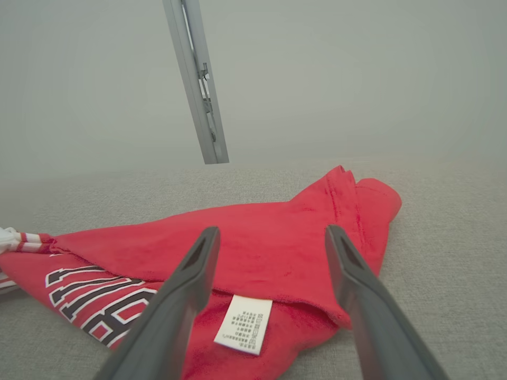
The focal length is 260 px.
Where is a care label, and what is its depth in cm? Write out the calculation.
Pixel: (241, 331)
Edge pixels: (236, 349), (250, 298)
Apparent size = sqrt((250 - 236)^2 + (349 - 298)^2) = 53 px
Real size: about 2.8 cm
Depth = focal length * real size / apparent size = 260 * 2.8 / 53 = 13.7 cm
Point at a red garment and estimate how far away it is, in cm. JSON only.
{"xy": [272, 262], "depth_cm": 18.4}
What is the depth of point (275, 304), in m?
0.16
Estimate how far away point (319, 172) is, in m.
0.38
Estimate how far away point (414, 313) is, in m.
0.18
